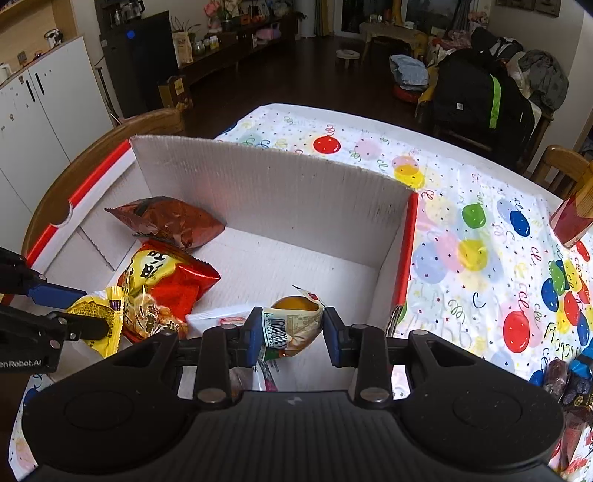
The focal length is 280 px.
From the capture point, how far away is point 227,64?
234.3cm

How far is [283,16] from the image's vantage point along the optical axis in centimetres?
283.4

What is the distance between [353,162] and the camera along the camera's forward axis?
36.9cm

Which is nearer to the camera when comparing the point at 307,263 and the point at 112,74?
the point at 307,263

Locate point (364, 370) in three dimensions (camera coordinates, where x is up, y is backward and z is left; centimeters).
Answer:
(-3.3, -6.6, -1.9)

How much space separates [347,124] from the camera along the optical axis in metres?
0.431

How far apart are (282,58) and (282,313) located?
3.477 metres

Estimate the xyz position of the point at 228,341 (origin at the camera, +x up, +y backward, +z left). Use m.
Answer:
(-0.033, -0.092, 0.023)

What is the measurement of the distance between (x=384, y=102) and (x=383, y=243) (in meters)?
2.240

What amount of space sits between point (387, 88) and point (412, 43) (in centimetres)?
92.1

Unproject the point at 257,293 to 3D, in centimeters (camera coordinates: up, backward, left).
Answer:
(-4.3, -25.7, 3.4)

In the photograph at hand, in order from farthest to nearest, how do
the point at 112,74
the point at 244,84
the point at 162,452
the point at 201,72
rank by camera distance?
the point at 244,84, the point at 201,72, the point at 112,74, the point at 162,452

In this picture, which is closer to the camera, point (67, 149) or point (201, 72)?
point (67, 149)

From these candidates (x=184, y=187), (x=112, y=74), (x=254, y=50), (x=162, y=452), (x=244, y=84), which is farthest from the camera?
(x=254, y=50)

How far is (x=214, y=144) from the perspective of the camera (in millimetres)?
220

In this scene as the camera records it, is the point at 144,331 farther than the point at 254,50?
No

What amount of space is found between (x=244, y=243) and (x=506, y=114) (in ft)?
5.945

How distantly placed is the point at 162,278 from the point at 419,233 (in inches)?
10.53

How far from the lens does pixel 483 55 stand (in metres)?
1.203

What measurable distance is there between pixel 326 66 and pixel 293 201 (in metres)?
3.035

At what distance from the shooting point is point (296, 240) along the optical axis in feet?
0.916

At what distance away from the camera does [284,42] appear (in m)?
3.248

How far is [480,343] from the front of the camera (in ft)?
0.710
